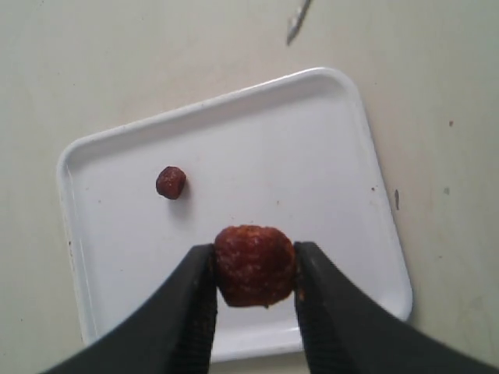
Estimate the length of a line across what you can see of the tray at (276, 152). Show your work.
True size ≈ 26.7 cm
Opposite edges: (67, 240), (385, 189)
Size in pixels = sqrt((385 - 67)^2 + (240 - 189)^2) = 322 px
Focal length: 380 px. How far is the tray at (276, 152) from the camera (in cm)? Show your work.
Depth = focal length * true size / size in pixels = 380 * 26.7 / 322 = 31.5 cm
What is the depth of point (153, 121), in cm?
32.1
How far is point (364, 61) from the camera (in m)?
0.283
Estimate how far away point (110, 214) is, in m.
0.331
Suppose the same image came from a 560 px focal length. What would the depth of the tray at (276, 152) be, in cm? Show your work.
Depth = focal length * true size / size in pixels = 560 * 26.7 / 322 = 46.4 cm
